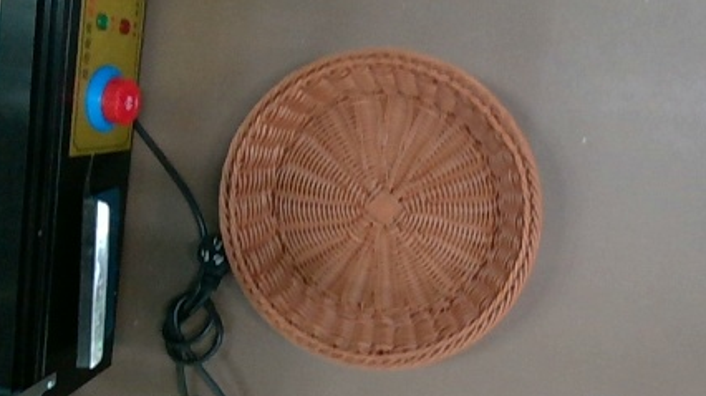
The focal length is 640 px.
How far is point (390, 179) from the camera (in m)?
0.613
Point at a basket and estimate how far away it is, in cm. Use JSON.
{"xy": [382, 191], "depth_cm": 61.5}
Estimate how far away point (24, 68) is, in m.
0.494
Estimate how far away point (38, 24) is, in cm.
49.0
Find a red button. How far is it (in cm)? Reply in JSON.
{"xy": [120, 103], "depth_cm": 55.0}
